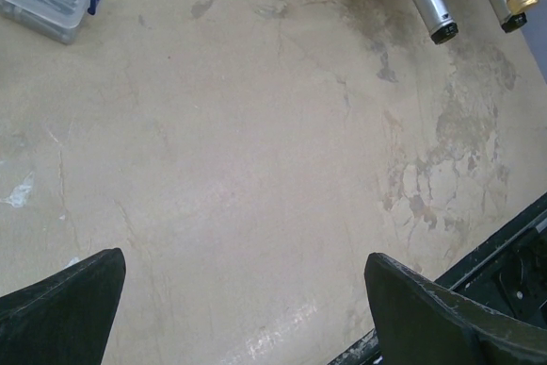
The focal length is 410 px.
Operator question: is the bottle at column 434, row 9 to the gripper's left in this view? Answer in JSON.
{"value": false}
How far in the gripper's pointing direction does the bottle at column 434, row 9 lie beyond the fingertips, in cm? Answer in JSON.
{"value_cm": 35.9}
